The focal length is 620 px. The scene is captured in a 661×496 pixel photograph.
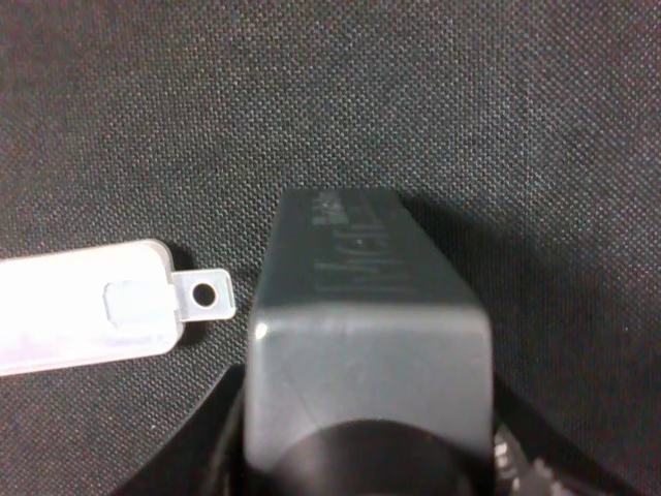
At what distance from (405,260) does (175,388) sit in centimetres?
12.8

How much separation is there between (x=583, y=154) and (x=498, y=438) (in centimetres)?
12.3

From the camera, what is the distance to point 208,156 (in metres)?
0.202

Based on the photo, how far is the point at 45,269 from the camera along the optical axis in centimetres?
19.6

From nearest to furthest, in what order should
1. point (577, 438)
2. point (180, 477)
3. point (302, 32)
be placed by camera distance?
1. point (180, 477)
2. point (302, 32)
3. point (577, 438)

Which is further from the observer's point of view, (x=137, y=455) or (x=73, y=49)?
(x=137, y=455)

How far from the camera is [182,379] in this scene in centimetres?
21.5

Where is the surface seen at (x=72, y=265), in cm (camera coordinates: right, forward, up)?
(-7.9, 19.5, -0.4)

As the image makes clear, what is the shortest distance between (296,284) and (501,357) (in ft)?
0.427

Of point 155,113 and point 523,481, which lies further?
point 155,113

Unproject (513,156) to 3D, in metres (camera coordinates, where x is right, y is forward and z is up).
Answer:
(0.060, 0.201, 0.031)

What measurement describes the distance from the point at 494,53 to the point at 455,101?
0.72 inches

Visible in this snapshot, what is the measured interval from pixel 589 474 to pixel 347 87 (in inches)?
5.51

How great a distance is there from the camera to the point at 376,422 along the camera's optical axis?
0.092 meters

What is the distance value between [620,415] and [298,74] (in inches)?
6.21

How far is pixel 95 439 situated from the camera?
0.219 m

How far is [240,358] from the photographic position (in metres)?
0.214

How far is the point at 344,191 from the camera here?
0.637ft

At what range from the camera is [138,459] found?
221 mm

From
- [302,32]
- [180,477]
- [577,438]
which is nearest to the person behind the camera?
[180,477]

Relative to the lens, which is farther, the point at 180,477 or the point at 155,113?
the point at 155,113

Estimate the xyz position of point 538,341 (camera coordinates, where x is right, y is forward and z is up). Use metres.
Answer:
(0.071, 0.211, -0.030)

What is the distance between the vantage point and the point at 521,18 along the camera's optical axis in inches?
7.62
